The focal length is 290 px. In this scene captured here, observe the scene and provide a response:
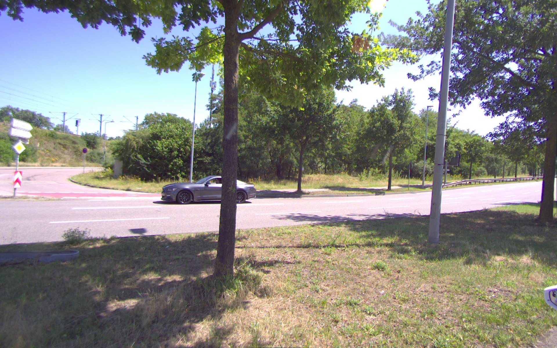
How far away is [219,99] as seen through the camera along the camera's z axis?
10.7ft

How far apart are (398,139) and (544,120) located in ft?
55.6

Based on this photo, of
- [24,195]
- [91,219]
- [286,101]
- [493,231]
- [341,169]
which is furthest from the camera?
[341,169]

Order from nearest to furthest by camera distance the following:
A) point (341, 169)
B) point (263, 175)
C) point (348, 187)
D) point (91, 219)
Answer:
point (91, 219) < point (348, 187) < point (263, 175) < point (341, 169)

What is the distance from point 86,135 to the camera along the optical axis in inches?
2384

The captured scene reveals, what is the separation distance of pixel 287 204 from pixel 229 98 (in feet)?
36.4

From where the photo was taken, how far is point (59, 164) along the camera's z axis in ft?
142

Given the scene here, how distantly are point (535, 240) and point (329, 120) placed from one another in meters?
15.0

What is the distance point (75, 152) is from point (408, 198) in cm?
5846

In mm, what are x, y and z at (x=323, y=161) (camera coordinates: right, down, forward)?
(6118, -2028, 41050)

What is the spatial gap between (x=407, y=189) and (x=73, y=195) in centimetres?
2598

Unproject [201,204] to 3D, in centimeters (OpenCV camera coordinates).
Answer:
(-360, 122, 1297)

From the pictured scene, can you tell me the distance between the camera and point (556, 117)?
10135 millimetres

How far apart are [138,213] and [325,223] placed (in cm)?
609

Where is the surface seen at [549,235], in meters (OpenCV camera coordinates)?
(6.44, 1.36, 6.83)

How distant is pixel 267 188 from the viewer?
23.5 m

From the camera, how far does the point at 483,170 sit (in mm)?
64059

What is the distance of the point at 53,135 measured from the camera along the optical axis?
53.1 m

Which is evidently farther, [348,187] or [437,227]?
[348,187]

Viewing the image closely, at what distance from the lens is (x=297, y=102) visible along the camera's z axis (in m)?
4.35

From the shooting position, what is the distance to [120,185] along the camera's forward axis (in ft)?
72.2

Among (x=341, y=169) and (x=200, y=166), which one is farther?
(x=341, y=169)

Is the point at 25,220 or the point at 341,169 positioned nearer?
the point at 25,220
